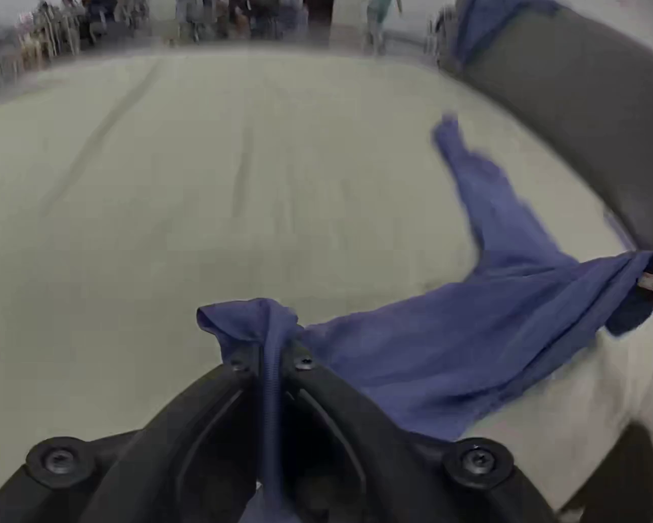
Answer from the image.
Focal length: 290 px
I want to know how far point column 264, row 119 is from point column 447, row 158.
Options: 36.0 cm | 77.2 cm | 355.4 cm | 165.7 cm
36.0 cm
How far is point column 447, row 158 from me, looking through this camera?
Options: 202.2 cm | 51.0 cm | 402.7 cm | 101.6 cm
51.0 cm
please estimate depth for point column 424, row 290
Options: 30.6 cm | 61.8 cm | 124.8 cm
30.6 cm
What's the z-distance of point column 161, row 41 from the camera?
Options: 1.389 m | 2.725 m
2.725 m
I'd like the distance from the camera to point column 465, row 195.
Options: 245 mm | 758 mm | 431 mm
431 mm
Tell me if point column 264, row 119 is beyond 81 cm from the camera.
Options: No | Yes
No
